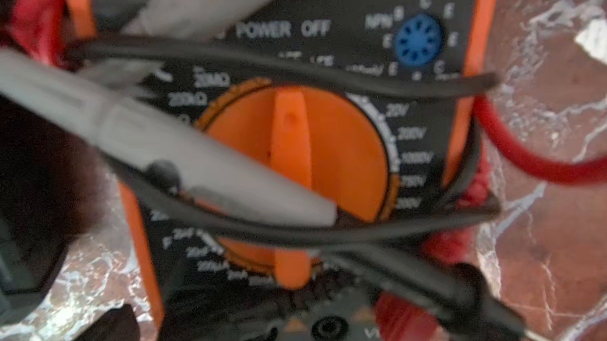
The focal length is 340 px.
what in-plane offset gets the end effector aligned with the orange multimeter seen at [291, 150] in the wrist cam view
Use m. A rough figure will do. 0.00 m left, then 0.06 m up
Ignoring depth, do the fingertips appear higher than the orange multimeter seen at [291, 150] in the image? no
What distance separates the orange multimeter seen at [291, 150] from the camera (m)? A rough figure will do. 0.06 m
